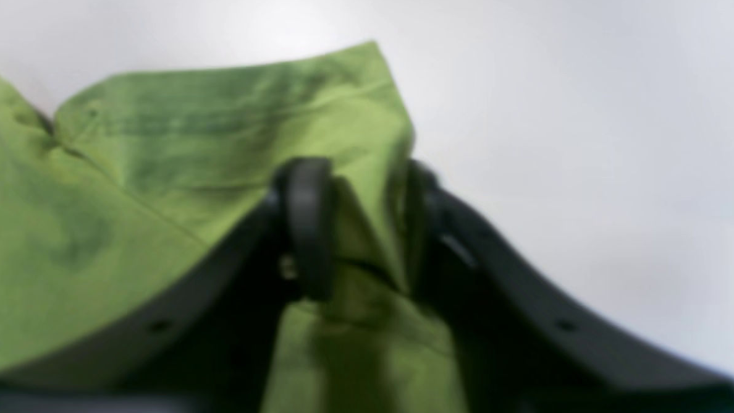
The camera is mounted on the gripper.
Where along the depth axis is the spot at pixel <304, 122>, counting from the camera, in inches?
About 4.8in.

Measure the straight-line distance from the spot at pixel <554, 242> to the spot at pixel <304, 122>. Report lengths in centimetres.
About 9.4cm.

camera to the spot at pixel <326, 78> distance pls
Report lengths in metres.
About 0.122m.

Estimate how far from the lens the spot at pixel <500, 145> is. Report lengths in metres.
About 0.115m.

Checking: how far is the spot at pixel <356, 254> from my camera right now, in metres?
About 0.110m.

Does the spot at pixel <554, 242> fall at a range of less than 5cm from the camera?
No.

